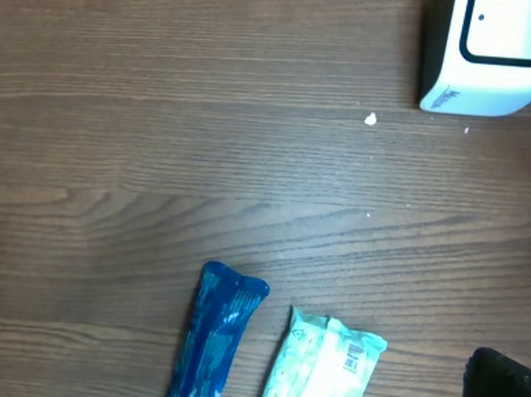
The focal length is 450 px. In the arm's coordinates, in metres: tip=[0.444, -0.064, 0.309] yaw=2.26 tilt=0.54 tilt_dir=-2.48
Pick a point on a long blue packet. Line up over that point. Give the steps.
Long blue packet: at (233, 294)
Going straight down, the gripper lands at: (215, 283)
Gap right in the picture ≈ 0.016 m
Gap up in the picture ≈ -0.009 m
Picture right, in the arm's axes = (cos(yaw), sin(yaw)) = (cos(2.26), sin(2.26)) = (-0.636, 0.772)
Picture up, in the arm's axes = (-sin(yaw), cos(yaw)) = (-0.772, -0.636)
Move = gap right × picture right + gap up × picture up = 0.016 × (-0.636, 0.772) + (-0.009) × (-0.772, -0.636) = (-0.003, 0.018) m
Target = tip + move = (0.444, -0.064) + (-0.003, 0.018) = (0.441, -0.046) m
Length of the move = √((-0.003)² + 0.018²) = 0.018 m
Lined up before the move (within 0.02 m)? 0.018 < 0.02, so yes
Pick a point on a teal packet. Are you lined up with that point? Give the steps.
Teal packet: at (327, 357)
Going straight down, the gripper lands at: (215, 283)
Gap right in the picture ≈ 0.094 m
Gap up in the picture ≈ -0.061 m
Picture right, in the arm's axes = (cos(yaw), sin(yaw)) = (cos(2.26), sin(2.26)) = (-0.636, 0.772)
Picture up, in the arm's axes = (-sin(yaw), cos(yaw)) = (-0.772, -0.636)
Move = gap right × picture right + gap up × picture up = 0.094 × (-0.636, 0.772) + (-0.061) × (-0.772, -0.636) = (-0.013, 0.111) m
Target = tip + move = (0.444, -0.064) + (-0.013, 0.111) = (0.431, 0.047) m
Length of the move = √((-0.013)² + 0.111²) = 0.112 m
Lined up (within 0.02 m)? 0.112 ≥ 0.02, so no
